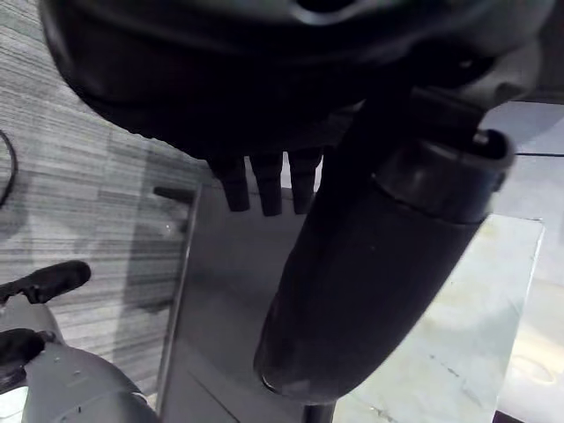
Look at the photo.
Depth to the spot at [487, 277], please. Estimated at 0.257 meters.
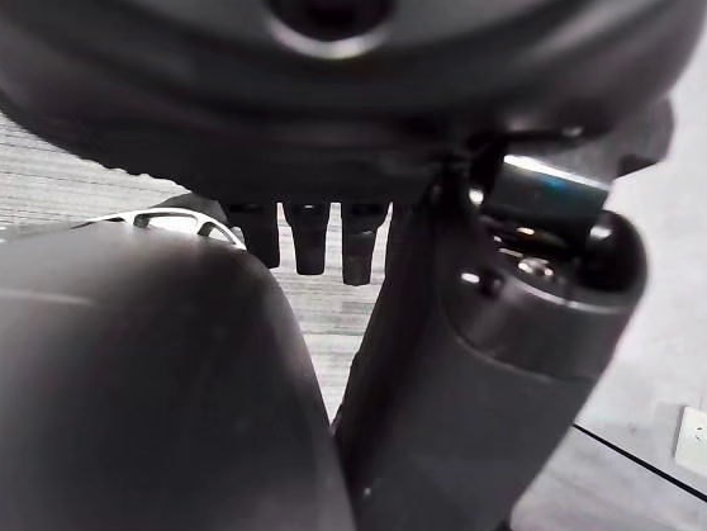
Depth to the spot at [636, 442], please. Estimated at 0.625 meters.
